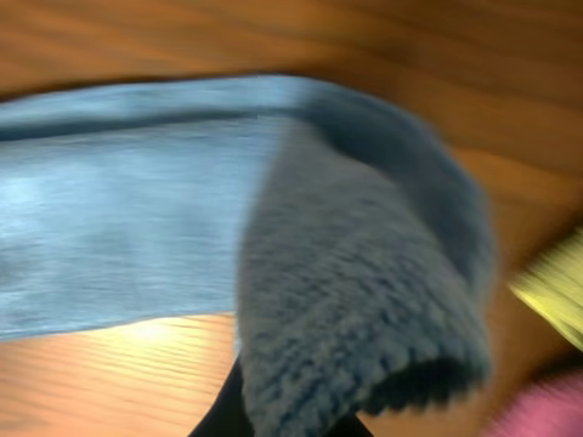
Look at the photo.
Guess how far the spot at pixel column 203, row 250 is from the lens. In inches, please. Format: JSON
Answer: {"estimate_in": 7.6}
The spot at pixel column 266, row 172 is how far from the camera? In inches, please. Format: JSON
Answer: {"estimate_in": 7.0}
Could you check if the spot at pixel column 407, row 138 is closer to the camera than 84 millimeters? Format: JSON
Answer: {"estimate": false}
